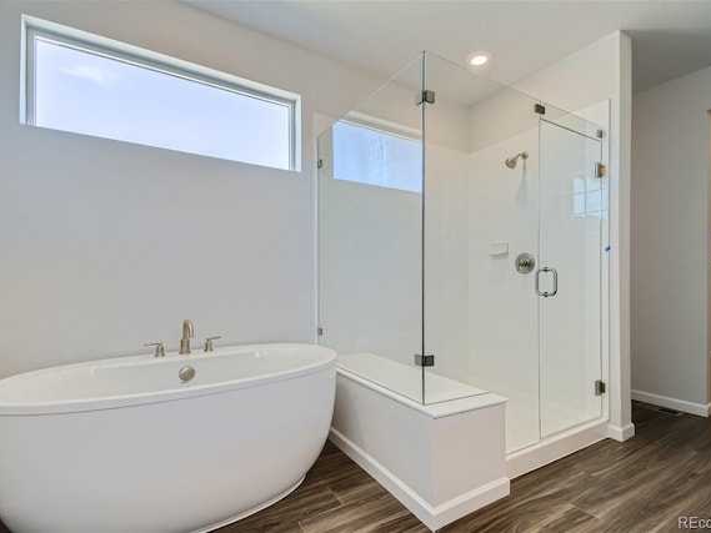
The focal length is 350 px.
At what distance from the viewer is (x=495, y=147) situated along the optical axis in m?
3.08

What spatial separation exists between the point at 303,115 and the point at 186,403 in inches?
79.9

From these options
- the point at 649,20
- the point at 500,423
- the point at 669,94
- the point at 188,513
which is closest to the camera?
the point at 188,513

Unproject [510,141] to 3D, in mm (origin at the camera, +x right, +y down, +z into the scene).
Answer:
(1301, -1049, 2936)

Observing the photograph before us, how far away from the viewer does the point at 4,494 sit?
1229mm

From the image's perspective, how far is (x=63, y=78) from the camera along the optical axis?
195 cm

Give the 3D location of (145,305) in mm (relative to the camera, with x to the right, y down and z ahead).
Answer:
(-1198, 221, 2015)

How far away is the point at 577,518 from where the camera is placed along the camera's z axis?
4.93ft

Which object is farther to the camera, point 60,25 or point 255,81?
point 255,81

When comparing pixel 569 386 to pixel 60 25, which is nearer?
pixel 60 25

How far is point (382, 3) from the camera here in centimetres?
210

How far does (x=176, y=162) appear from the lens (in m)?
2.12

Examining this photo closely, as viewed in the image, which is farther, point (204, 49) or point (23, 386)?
point (204, 49)

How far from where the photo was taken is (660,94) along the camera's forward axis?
2940 millimetres

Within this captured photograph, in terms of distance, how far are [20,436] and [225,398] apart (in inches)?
25.7

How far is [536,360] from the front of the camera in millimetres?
2652

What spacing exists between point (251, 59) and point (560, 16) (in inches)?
78.4

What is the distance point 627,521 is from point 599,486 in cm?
26

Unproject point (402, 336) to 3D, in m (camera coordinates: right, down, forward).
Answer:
(0.31, 0.45, 2.27)

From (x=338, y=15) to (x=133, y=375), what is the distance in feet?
7.91

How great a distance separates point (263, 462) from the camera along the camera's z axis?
60.7 inches

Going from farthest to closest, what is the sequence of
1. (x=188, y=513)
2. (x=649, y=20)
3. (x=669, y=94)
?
(x=669, y=94) > (x=649, y=20) > (x=188, y=513)

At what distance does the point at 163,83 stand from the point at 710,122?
3.98 metres
